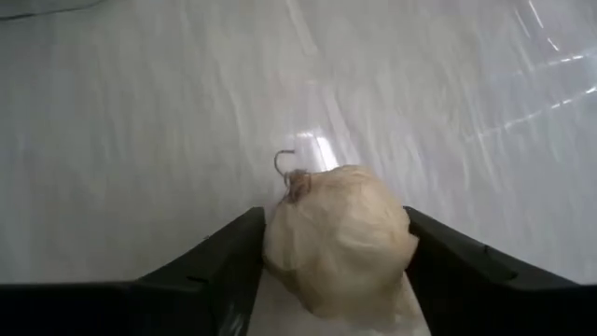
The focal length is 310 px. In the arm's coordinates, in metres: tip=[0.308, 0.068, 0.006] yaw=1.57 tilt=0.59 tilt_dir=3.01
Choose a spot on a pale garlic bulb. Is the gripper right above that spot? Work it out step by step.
Pale garlic bulb: pixel (338, 236)
Going straight down, the gripper lands at: (330, 221)
Error right in the picture ≈ -0.003 m
Error up in the picture ≈ -0.006 m
Picture right, in the arm's axes = (cos(yaw), sin(yaw)) = (cos(1.57), sin(1.57)) = (0.001, 1.000)
Picture up, in the arm's axes = (-sin(yaw), cos(yaw)) = (-1.000, 0.001)
Move = error right × picture right + error up × picture up = -0.003 × (0.001, 1.000) + (-0.006) × (-1.000, 0.001) = (0.006, -0.003) m
Target = tip + move = (0.308, 0.068) + (0.006, -0.003) = (0.314, 0.065) m
Distance to move = √(0.006² + (-0.003)²) = 0.007 m
Lined up (within 0.02 m)? 0.007 < 0.02, so yes
